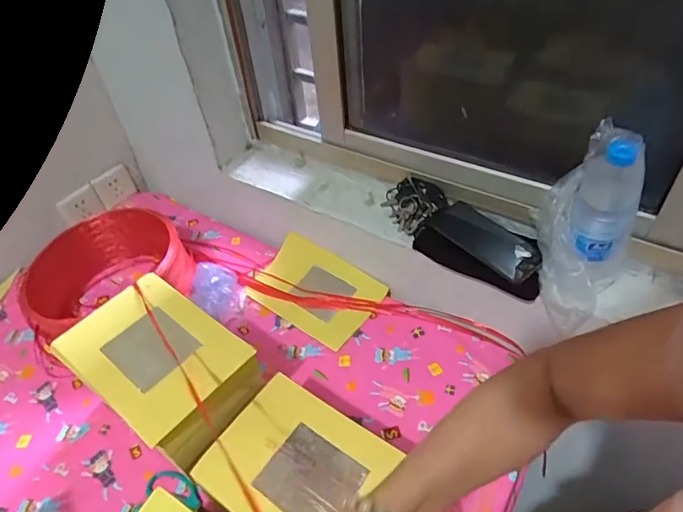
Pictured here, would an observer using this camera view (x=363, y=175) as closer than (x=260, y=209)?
Yes

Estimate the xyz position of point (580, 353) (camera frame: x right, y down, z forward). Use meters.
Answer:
(0.173, 0.071, 0.345)

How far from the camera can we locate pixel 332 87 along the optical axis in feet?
2.705

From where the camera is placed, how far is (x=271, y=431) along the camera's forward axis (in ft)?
1.924

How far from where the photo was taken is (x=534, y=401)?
0.352 meters

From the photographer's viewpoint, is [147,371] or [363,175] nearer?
[147,371]

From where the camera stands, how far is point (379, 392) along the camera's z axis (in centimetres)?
73.7

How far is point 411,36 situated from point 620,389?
924 millimetres

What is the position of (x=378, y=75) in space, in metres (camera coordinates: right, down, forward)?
(0.097, -0.477, 1.256)

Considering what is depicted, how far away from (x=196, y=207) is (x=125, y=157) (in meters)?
0.197

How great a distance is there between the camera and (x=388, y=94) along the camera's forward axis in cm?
132.0

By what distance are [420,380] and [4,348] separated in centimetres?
73.0

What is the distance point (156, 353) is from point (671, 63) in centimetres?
83.2

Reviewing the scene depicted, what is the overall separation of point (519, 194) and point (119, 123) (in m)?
0.865

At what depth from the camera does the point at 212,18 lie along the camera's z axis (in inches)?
33.07

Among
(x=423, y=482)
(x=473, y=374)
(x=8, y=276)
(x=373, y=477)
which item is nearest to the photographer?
(x=423, y=482)

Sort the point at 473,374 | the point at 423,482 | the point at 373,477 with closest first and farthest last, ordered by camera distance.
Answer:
the point at 423,482, the point at 373,477, the point at 473,374

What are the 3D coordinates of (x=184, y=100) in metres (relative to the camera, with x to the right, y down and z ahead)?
(-0.298, -0.294, 0.901)

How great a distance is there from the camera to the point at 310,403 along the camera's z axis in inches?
23.91

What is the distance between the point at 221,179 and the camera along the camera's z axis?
40.19 inches

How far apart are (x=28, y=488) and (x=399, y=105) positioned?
1175mm

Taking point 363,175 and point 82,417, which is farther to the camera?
point 363,175

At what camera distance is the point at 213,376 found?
1.914 feet
